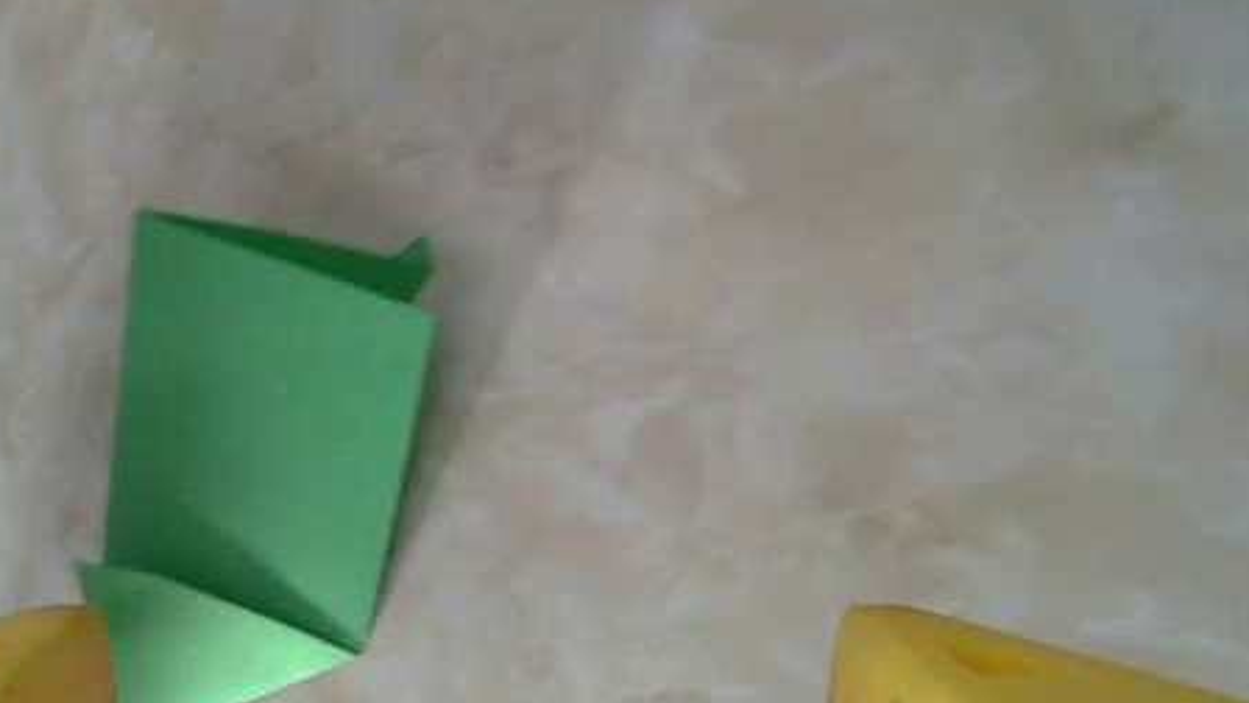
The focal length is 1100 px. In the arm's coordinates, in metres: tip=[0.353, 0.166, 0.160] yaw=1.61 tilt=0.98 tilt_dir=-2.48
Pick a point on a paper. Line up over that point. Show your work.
Paper: pixel (277, 350)
Going straight down, the gripper lands at: (1004, 609)
Gap right in the image ≈ -0.161 m
Gap up in the image ≈ 0.064 m
Image right, in the arm's axes = (cos(yaw), sin(yaw)) = (cos(1.61), sin(1.61)) = (-0.039, 0.999)
Image up, in the arm's axes = (-sin(yaw), cos(yaw)) = (-0.999, -0.039)
Move = gap right × image right + gap up × image up = -0.161 × (-0.039, 0.999) + 0.064 × (-0.999, -0.039) = (-0.058, -0.163) m
New position = tip + move = (0.353, 0.166) + (-0.058, -0.163) = (0.295, 0.003) m
Length of the move = √((-0.058)² + (-0.163)²) = 0.173 m
Lined up before the move (within 0.02 m)? 0.173 ≥ 0.02, so no
